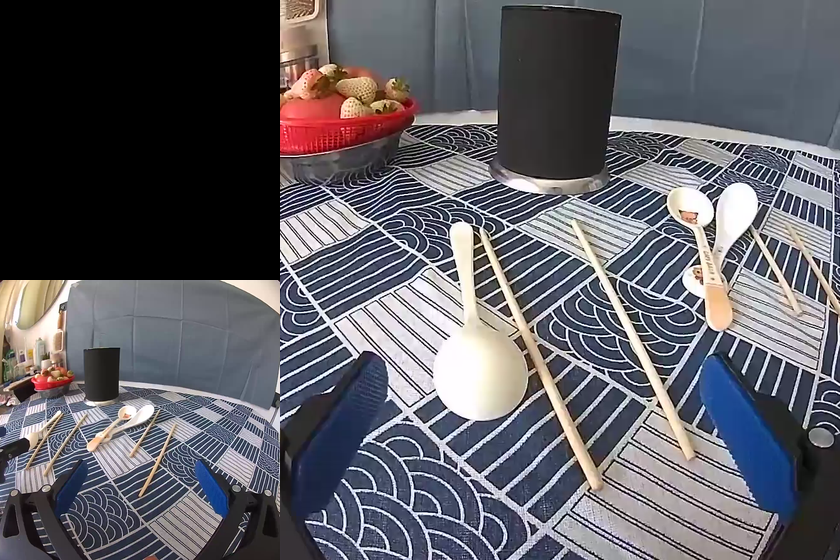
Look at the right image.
Q1. Which has the larger depth value, the white ladle-like spoon near (479,371) or the black cylindrical holder near (557,96)? Reply in plain English.
A1. The black cylindrical holder sits farther back.

Q2. How wide must the gripper open to fit around the black cylindrical holder near (557,96)? Reply in plain English.
A2. About 10.1cm.

